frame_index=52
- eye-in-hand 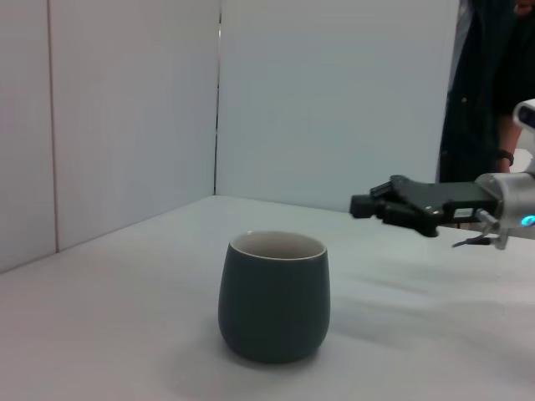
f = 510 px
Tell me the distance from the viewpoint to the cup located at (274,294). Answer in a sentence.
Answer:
From the viewpoint of this photo, the cup located at (274,294) is 39.0 cm away.
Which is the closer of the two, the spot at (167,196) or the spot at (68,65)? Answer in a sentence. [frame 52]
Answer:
Comparing how far the spot at (167,196) and the spot at (68,65) are from the camera, the nearer is the spot at (68,65).
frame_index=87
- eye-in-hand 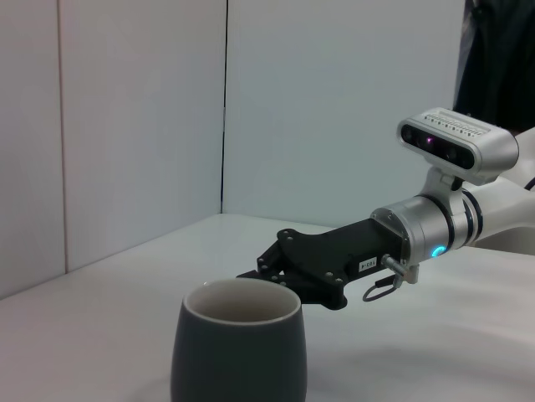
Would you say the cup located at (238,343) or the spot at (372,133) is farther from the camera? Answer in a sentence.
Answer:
Looking at the cup located at (238,343) and the spot at (372,133), the one further back is the spot at (372,133).
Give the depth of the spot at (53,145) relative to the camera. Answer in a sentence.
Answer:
Relative to the camera, the spot at (53,145) sits at a depth of 57.5 cm.
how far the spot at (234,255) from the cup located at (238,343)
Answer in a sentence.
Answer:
The cup located at (238,343) lies at a distance from the spot at (234,255) of about 45.1 cm.
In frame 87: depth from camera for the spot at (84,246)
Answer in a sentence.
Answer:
As far as I can tell, the spot at (84,246) is 64.9 cm from the camera.
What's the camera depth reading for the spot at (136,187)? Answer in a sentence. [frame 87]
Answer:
From where the picture was taken, the spot at (136,187) is about 73.4 cm away.
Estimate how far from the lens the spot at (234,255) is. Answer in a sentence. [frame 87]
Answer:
The camera sees the spot at (234,255) at a depth of 73.7 cm.
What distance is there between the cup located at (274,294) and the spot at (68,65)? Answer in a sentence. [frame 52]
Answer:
In the real scene, the cup located at (274,294) and the spot at (68,65) are separated by 38.0 cm, point to point.
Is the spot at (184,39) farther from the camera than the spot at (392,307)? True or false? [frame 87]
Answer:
true
